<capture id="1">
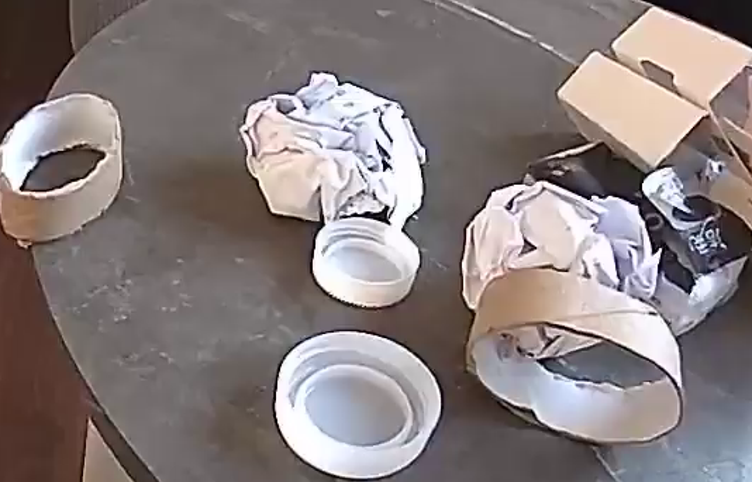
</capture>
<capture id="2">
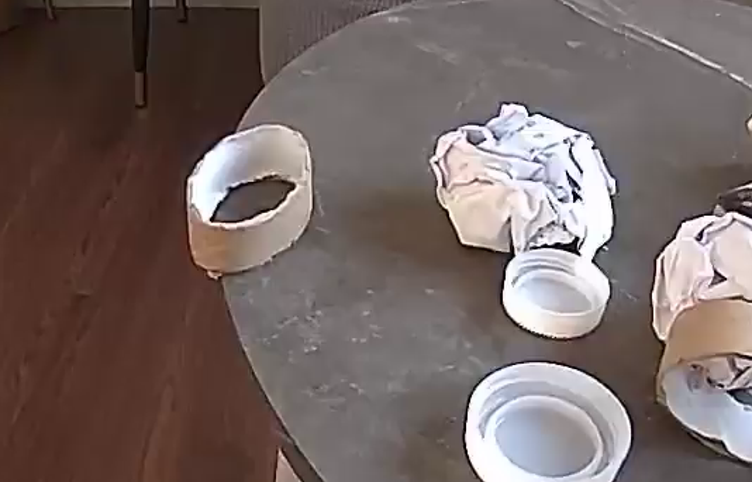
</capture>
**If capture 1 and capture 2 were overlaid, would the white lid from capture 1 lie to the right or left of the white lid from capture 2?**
Left

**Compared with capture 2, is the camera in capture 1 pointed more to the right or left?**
Right

